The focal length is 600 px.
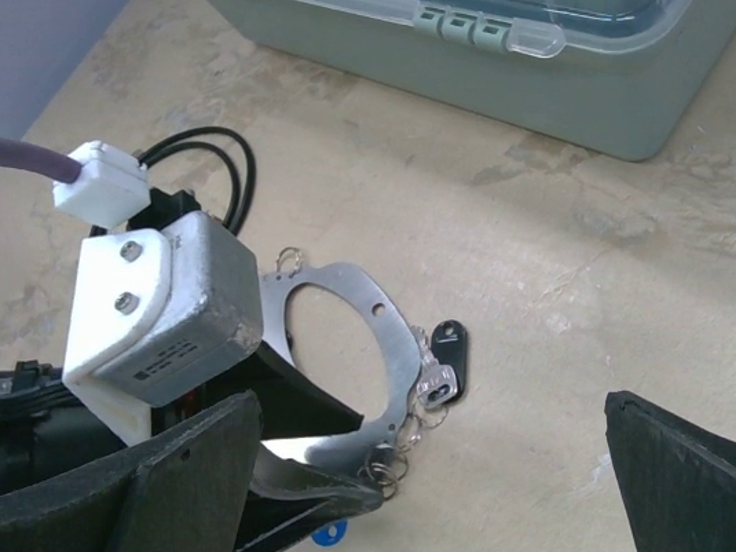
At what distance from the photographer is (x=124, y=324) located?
0.160 metres

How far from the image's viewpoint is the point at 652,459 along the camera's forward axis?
0.108m

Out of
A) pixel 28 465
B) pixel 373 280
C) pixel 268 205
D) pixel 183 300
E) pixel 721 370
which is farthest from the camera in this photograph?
pixel 268 205

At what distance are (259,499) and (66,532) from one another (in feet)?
0.597

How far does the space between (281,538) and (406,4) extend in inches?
10.41

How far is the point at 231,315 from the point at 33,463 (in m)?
0.095

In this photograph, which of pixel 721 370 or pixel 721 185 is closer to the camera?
pixel 721 370

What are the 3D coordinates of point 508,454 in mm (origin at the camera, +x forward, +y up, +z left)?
(296, -91, -71)

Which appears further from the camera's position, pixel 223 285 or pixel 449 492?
pixel 449 492

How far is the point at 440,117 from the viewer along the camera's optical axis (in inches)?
16.55

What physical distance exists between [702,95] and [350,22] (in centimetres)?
22.0

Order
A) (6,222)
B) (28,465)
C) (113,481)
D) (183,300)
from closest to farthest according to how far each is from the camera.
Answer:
(113,481), (183,300), (28,465), (6,222)

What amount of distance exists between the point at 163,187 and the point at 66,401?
34.2 centimetres

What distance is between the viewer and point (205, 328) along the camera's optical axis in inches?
6.33

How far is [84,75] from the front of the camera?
68.5cm

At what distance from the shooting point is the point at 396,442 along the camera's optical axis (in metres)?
0.325

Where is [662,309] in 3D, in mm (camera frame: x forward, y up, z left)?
(291, -17, -151)

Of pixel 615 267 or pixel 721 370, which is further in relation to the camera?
pixel 615 267

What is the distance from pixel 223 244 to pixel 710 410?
229mm

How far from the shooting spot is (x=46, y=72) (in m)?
0.698

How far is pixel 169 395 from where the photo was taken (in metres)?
0.182

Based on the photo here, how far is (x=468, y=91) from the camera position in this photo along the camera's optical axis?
371 millimetres

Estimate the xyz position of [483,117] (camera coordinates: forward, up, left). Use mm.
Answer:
(403, 108, -79)
